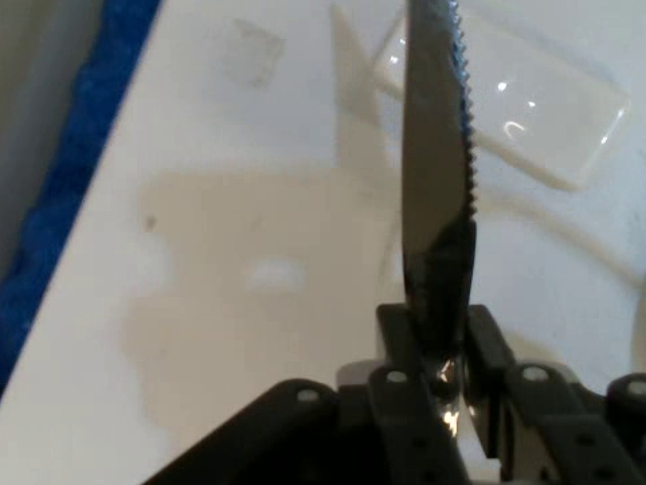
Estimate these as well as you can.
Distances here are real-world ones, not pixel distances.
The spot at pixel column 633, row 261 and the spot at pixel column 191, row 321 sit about 0.149m from each other.
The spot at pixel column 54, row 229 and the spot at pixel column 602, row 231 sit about 0.348m from each other.
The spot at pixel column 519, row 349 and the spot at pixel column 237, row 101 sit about 0.127m from each other.
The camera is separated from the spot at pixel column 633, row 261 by 0.264m.
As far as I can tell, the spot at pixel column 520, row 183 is 0.267m from the camera.
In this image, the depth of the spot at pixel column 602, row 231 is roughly 0.265m.
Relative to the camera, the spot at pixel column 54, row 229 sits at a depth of 0.501m.
